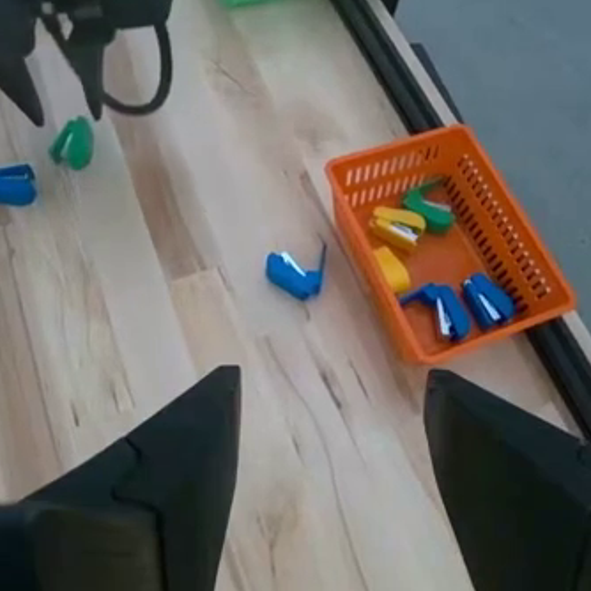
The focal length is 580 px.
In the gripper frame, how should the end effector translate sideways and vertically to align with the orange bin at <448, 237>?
Right: 11.5 centimetres; down: 5.7 centimetres.
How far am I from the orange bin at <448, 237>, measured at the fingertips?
Roughly 34.7 centimetres.
